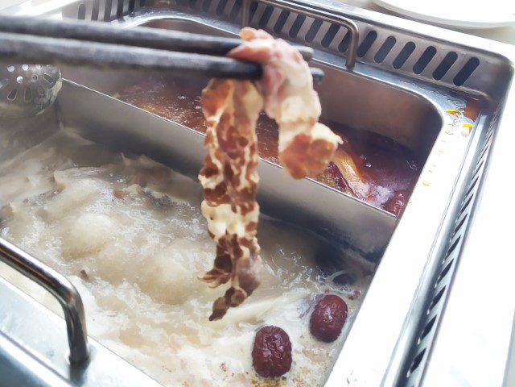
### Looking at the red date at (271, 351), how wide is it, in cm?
2.1

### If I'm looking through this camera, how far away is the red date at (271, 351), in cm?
33.0

